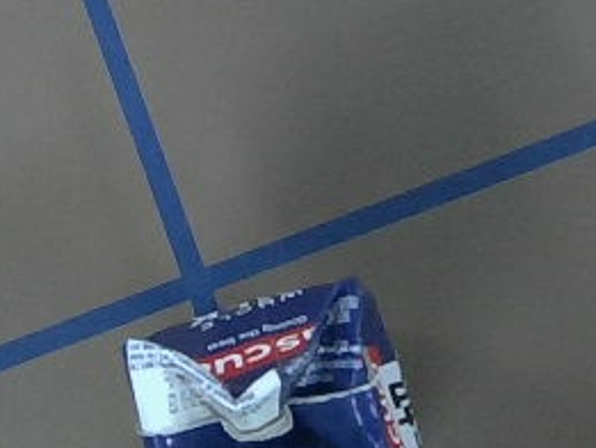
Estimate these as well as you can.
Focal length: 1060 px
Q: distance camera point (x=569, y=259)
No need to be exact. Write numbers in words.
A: Forty-three centimetres.
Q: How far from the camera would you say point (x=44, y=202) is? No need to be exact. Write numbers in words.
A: Forty-three centimetres.
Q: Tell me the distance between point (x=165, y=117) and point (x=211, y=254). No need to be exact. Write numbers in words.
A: Six centimetres.
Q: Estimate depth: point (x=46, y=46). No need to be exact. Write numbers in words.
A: Forty-four centimetres.
